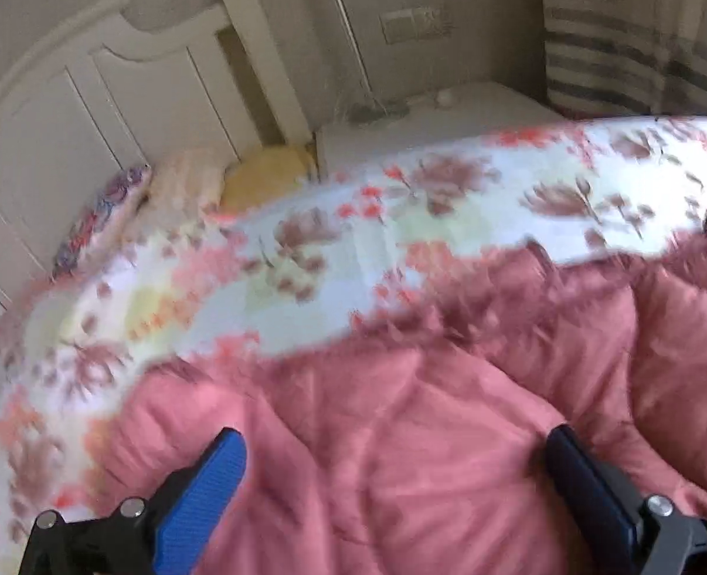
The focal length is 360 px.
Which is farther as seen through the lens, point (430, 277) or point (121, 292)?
point (121, 292)

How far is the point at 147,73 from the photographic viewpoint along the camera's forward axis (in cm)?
68.9

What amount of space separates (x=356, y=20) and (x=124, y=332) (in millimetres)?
872

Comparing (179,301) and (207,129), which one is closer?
(179,301)

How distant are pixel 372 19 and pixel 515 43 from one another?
0.41 m

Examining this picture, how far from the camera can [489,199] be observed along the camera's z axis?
0.795 ft

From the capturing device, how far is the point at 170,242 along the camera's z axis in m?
0.30

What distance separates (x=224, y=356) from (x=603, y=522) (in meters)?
0.21

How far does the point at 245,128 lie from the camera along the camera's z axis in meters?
0.86

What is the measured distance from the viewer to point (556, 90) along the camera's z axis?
64.4 centimetres

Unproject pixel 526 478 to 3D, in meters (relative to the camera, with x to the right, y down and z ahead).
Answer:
(0.054, 0.059, 0.093)

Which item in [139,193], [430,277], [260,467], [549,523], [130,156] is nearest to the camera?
[549,523]

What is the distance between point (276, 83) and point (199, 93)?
19.8 cm

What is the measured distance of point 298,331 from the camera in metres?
0.21

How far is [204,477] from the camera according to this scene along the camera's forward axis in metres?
0.09

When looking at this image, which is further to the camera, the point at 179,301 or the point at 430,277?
the point at 179,301

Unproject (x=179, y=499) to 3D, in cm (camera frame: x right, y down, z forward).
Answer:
(-4.5, 5.0, 7.1)

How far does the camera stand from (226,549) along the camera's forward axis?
0.09 metres

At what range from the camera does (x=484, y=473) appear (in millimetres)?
97

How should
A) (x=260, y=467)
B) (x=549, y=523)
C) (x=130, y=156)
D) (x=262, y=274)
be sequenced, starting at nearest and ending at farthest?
(x=549, y=523) → (x=260, y=467) → (x=262, y=274) → (x=130, y=156)

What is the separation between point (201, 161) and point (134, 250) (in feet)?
2.05

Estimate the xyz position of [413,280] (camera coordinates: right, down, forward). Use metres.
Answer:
(0.034, -0.004, 0.210)

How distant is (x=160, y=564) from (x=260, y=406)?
0.09 m
